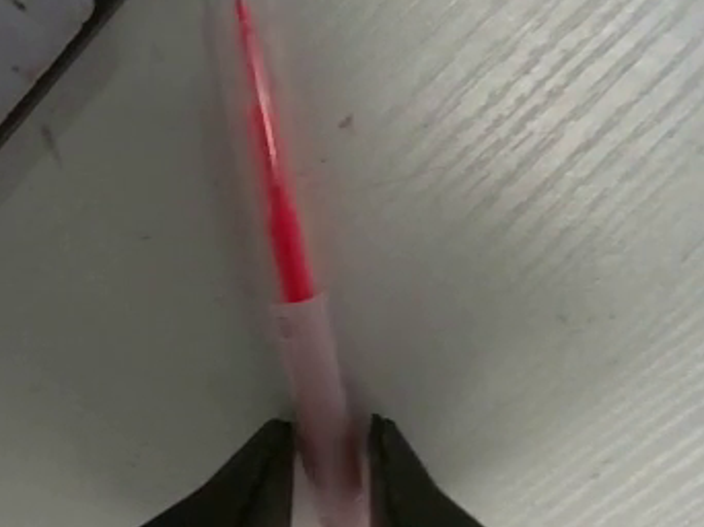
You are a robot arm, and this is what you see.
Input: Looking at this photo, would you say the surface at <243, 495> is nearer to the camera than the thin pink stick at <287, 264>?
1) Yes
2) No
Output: 1) Yes
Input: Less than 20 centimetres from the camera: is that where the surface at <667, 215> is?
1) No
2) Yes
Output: 2) Yes
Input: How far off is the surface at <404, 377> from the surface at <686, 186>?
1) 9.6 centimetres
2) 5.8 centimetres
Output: 2) 5.8 centimetres
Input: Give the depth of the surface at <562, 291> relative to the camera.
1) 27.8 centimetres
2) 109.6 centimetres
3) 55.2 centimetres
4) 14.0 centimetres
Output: 4) 14.0 centimetres
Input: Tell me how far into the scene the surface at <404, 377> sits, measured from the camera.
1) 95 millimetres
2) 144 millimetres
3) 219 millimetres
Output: 2) 144 millimetres
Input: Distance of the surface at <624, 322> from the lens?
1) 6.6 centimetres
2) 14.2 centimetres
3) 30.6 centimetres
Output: 2) 14.2 centimetres
